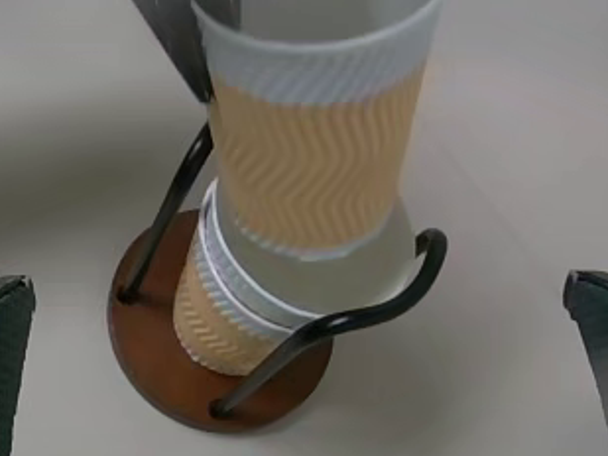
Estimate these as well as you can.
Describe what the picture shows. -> A paper cup with a tan ridged sleeve is above other paper cups in a holder with dark curved rods and a round brown base, on a pale surface.
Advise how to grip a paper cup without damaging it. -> Gently, without squeezing hard
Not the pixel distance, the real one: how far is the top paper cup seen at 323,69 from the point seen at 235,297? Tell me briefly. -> Roughly 10.1cm in a straight line.
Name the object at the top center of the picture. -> It is a paper cup with a tan, wavy-ridged band around it.
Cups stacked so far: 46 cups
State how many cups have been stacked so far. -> 46 cups
